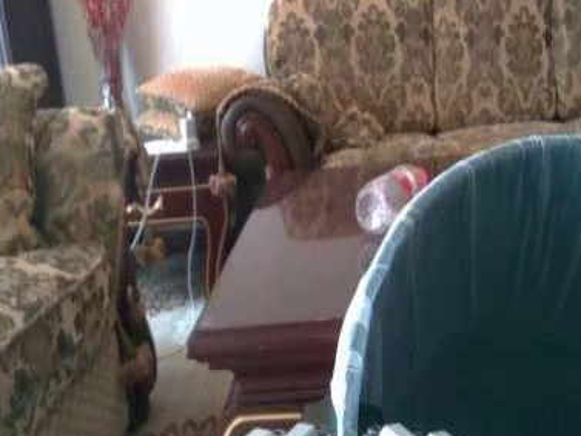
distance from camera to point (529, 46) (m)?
Approx. 2.219 meters
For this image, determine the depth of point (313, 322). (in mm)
Approx. 563 millimeters
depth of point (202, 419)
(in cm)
Approx. 144.9 centimeters
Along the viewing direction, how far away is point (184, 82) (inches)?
Approx. 87.8 inches
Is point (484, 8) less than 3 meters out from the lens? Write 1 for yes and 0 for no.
1
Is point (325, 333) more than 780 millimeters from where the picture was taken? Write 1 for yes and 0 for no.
0
